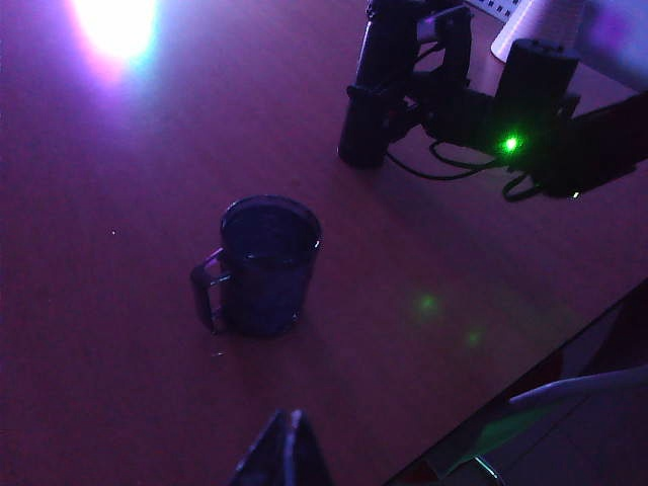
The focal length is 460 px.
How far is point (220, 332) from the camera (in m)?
0.396
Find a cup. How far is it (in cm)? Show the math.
Location: (270, 235)
Endpoints: (234, 331), (274, 195)
Apparent size = sqrt((274 - 234)**2 + (331 - 195)**2) = 142 px
Actual size ~ 12.2 cm
Distance = focal length * actual size / apparent size = 460 * 12.2 / 142 = 39.5 cm
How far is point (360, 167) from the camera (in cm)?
61.0
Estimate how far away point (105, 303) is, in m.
0.398
